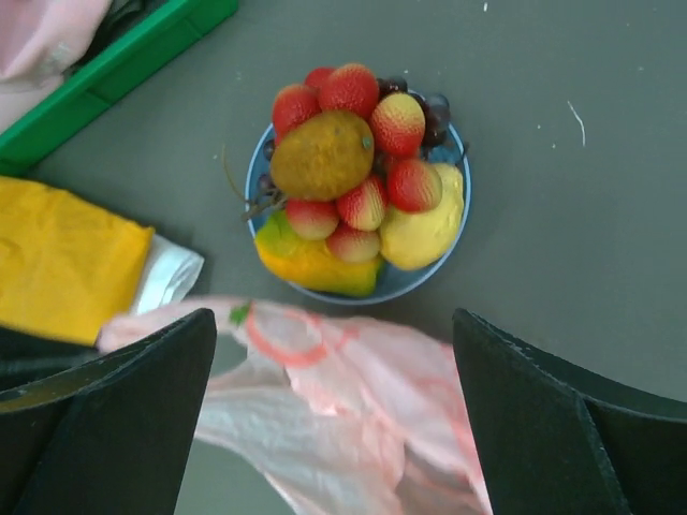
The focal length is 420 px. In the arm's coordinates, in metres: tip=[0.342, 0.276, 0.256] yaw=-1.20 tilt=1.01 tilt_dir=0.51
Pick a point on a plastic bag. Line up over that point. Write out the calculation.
Plastic bag: at (356, 428)
Where the gripper would land: (392, 314)
Gap right in the image ≈ -0.023 m
Gap up in the image ≈ -0.088 m
Image right, in the arm's axes = (cos(yaw), sin(yaw)) = (cos(-1.20), sin(-1.20)) = (0.362, -0.932)
Image up, in the arm's axes = (-sin(yaw), cos(yaw)) = (0.932, 0.362)
Move = gap right · image right + gap up · image up = -0.023 · (0.362, -0.932) + (-0.088) · (0.932, 0.362) = (-0.090, -0.010) m
Target = tip + move = (0.342, 0.276) + (-0.090, -0.010) = (0.252, 0.266) m
Distance to move = √((-0.090)² + (-0.010)²) = 0.091 m
Lined up before the move (within 0.02 m)? 0.091 ≥ 0.02, so no
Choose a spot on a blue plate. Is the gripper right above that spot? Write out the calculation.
Blue plate: at (394, 283)
Where the gripper would land: (392, 314)
Gap right in the image ≈ 0.005 m
Gap up in the image ≈ 0.026 m
Image right, in the arm's axes = (cos(yaw), sin(yaw)) = (cos(-1.20), sin(-1.20)) = (0.362, -0.932)
Image up, in the arm's axes = (-sin(yaw), cos(yaw)) = (0.932, 0.362)
Move = gap right · image right + gap up · image up = 0.005 · (0.362, -0.932) + 0.026 · (0.932, 0.362) = (0.026, 0.005) m
Target = tip + move = (0.342, 0.276) + (0.026, 0.005) = (0.368, 0.281) m
Distance to move = √(0.026² + 0.005²) = 0.026 m
Lined up (within 0.02 m)? 0.026 ≥ 0.02, so no
